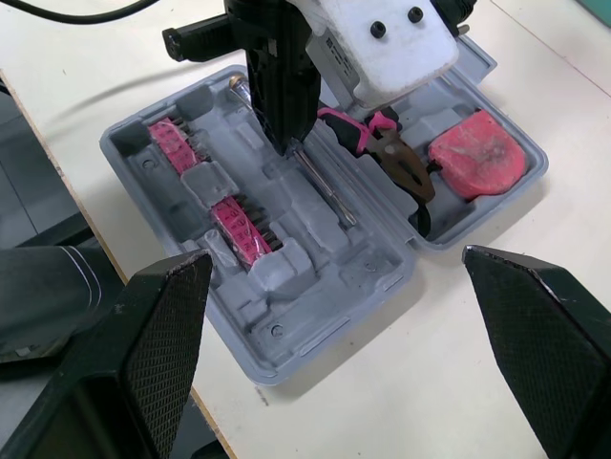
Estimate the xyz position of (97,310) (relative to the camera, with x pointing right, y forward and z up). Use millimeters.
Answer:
(-224, 398, -84)

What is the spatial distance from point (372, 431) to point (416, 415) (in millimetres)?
27

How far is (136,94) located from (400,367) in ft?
0.911

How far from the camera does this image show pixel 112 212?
0.254m

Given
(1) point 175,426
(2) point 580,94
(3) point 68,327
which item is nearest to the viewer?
(1) point 175,426

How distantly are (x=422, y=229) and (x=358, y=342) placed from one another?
83 millimetres

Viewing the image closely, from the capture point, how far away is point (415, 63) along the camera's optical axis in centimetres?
12.0

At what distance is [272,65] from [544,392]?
0.540 feet

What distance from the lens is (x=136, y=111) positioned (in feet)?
0.938

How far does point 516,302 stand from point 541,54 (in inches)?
13.26

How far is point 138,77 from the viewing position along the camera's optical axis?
298 millimetres

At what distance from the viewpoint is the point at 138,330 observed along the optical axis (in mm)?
61

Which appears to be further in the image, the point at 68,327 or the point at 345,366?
the point at 68,327

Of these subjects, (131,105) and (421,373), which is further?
(131,105)

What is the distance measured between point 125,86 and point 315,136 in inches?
6.42

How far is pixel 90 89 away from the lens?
0.293 meters

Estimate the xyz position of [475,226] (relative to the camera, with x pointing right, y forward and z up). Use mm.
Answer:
(109, 236, 4)

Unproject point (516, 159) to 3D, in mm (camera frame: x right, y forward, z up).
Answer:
(143, 250, 49)

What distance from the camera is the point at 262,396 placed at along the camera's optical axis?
0.212 m

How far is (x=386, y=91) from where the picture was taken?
11.9cm

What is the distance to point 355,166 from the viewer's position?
0.250 metres

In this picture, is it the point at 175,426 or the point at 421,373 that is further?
the point at 421,373

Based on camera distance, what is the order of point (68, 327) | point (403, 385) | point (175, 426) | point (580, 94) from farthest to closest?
point (68, 327) > point (580, 94) > point (403, 385) > point (175, 426)
